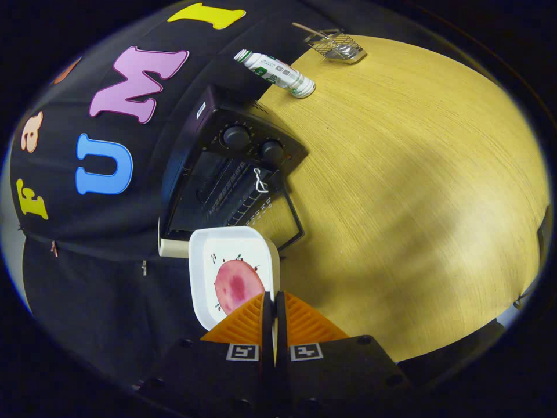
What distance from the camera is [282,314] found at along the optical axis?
103mm

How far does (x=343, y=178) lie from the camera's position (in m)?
0.28

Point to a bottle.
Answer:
(277, 72)

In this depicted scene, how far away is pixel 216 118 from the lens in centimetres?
21.0

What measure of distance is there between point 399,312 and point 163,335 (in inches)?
39.07

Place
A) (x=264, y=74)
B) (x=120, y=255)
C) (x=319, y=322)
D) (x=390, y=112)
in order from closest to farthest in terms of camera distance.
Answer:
(x=319, y=322), (x=390, y=112), (x=264, y=74), (x=120, y=255)

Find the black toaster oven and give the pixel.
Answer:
[225, 175]

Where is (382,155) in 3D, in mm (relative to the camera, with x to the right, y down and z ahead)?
(148, -89, 233)

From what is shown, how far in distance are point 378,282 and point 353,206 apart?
0.424ft

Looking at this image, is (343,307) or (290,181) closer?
(343,307)

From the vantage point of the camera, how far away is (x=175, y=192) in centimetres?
29.2

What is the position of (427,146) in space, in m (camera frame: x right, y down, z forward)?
(0.196, -0.097, 0.180)

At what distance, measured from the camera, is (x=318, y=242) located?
30.0 cm

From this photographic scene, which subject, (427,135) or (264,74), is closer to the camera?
(427,135)

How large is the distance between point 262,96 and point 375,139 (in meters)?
0.43

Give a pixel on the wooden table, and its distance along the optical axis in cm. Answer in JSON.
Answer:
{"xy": [411, 191], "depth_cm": 19.9}

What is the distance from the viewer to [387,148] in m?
0.23

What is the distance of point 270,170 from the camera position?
0.33 m

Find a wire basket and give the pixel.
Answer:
(339, 45)

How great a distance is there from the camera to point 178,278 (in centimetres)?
87.8

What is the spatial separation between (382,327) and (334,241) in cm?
17.4

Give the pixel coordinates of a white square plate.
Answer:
[202, 255]
